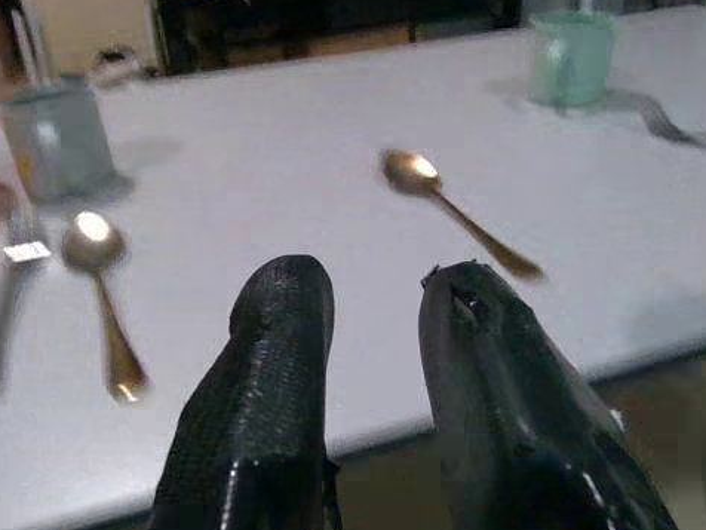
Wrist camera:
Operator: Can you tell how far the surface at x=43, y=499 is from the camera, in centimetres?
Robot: About 23.5 centimetres
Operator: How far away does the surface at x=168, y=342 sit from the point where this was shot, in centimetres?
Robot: About 31.3 centimetres
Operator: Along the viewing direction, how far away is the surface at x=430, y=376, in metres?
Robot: About 0.100 metres
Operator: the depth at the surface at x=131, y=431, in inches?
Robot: About 10.4 inches
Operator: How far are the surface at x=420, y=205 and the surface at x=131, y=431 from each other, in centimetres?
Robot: About 25.1 centimetres
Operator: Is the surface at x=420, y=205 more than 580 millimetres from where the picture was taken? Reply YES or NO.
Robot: NO
